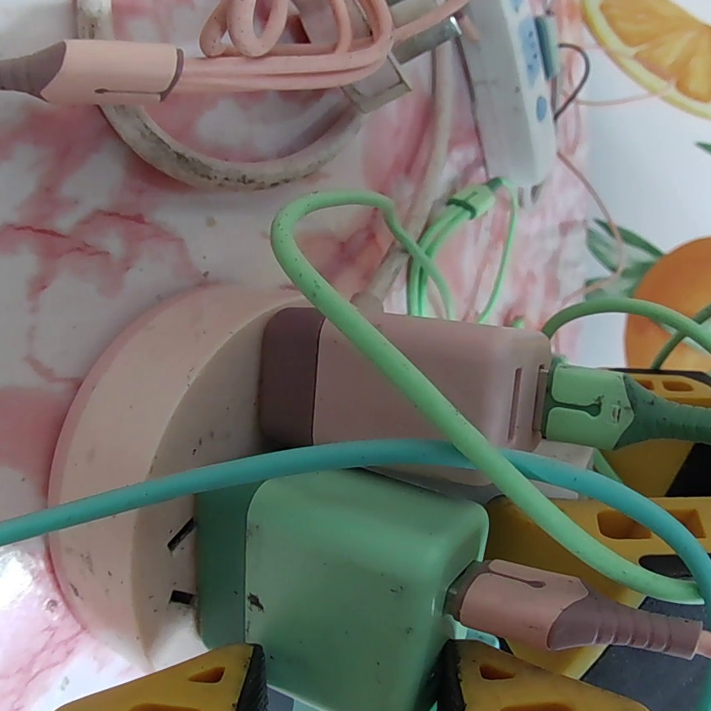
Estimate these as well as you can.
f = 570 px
Is the green plug @ column 344, row 576's center x pixel coordinate less than the round pink socket @ column 158, row 388's?
no
A sideways reach starts at the green plug @ column 344, row 576 and ends at the round pink socket @ column 158, row 388. Which image direction is that, right or left?
left
